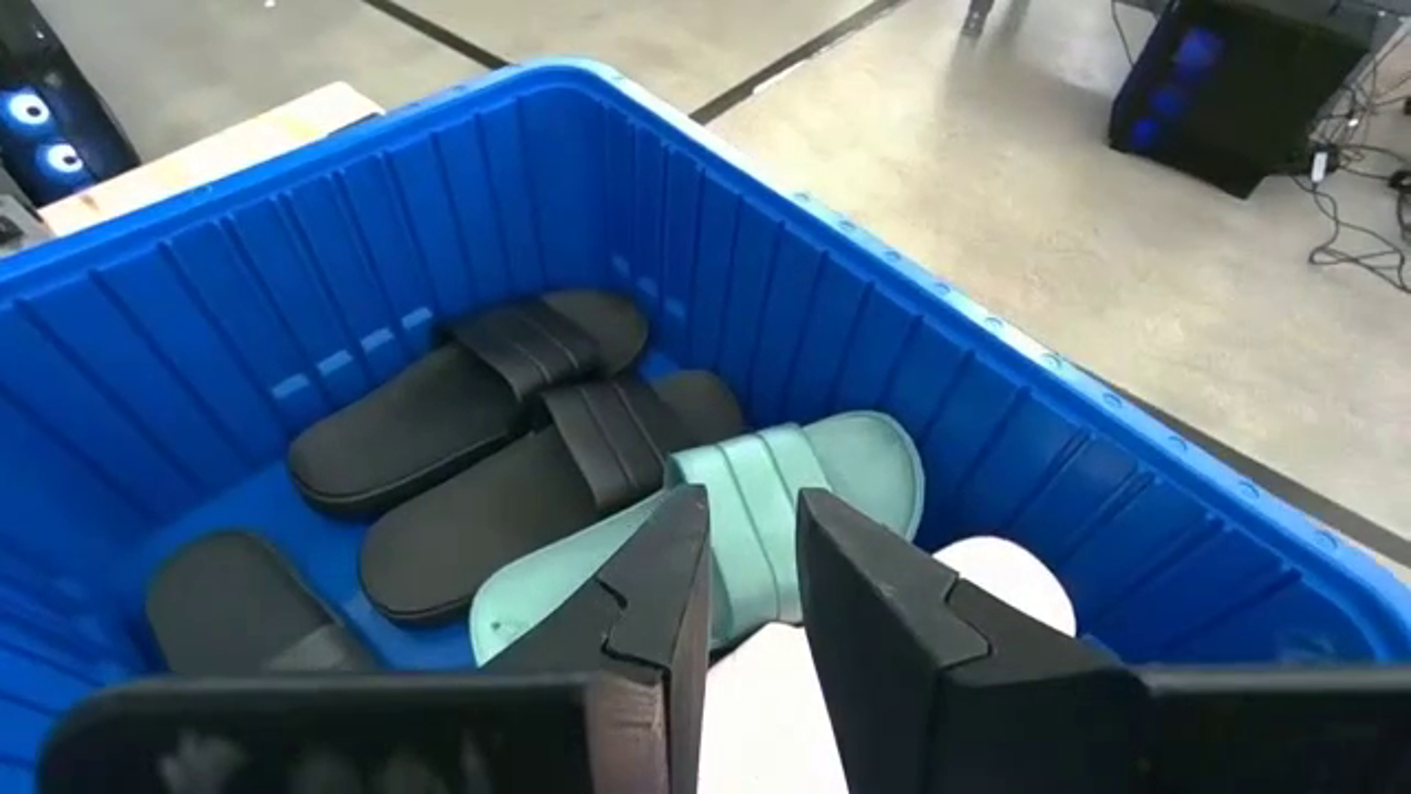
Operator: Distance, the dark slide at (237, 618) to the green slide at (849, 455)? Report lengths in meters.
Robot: 0.353 m
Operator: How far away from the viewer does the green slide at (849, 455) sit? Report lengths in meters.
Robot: 0.399 m
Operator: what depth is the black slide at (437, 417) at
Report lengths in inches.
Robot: 20.2 in
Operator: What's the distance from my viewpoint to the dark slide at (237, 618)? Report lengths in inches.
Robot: 15.7 in
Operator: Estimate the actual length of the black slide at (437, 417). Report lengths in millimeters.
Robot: 262 mm
